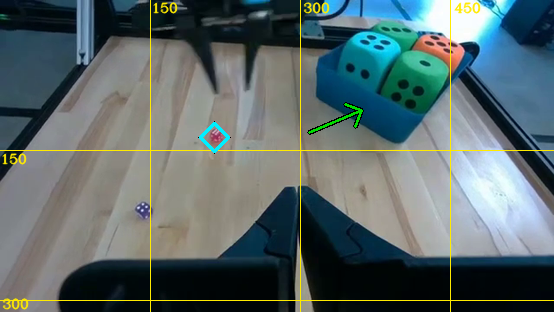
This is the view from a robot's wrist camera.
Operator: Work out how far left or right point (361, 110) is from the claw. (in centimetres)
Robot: 12.3 centimeters to the right.
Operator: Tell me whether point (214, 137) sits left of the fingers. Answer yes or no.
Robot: Yes.
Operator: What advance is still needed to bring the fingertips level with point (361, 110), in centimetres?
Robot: 34.2 centimeters.
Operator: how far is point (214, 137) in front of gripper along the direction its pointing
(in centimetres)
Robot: 29.0 centimeters.
